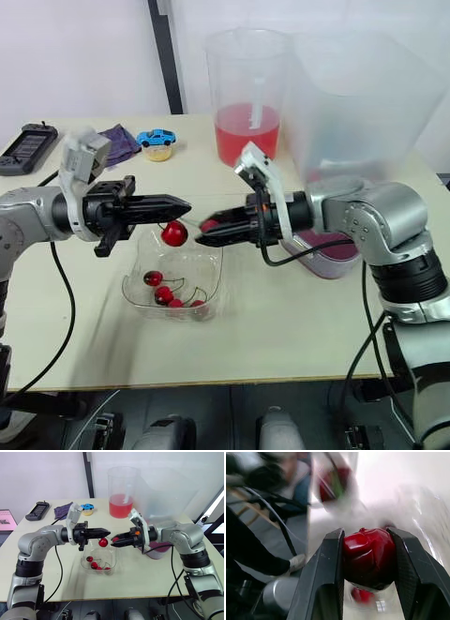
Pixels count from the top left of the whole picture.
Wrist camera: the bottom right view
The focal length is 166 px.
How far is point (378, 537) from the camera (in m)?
0.079
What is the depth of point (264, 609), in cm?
35.3
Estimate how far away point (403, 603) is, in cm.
7.1
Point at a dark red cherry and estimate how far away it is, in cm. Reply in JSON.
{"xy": [368, 557], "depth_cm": 7.5}
